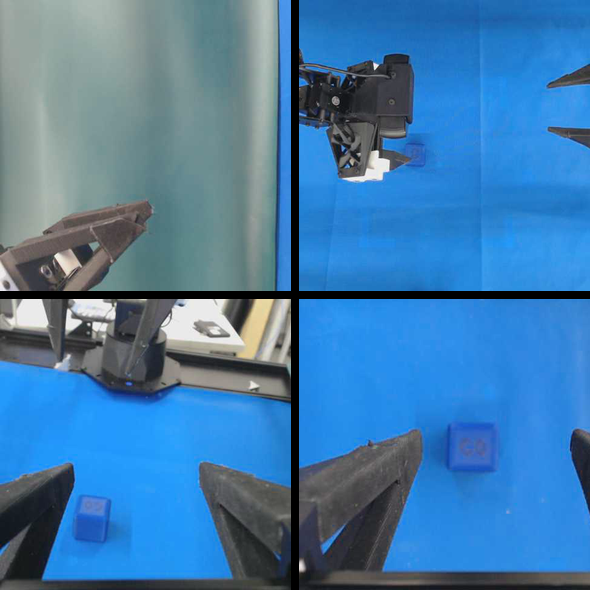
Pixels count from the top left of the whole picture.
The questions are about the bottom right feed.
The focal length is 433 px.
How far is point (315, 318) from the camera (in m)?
0.373
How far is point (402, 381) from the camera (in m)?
0.375
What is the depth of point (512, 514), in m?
0.374
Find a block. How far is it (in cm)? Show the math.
Position in the image: (472, 446)
Edge pixels: (447, 446), (496, 447)
Size in the image = √((496 − 447)² + (447 − 446)²) = 49 px
Actual size ≈ 3.8 cm
Distance = focal length × actual size / size in the image = 433 × 3.8 / 49 = 33.6 cm
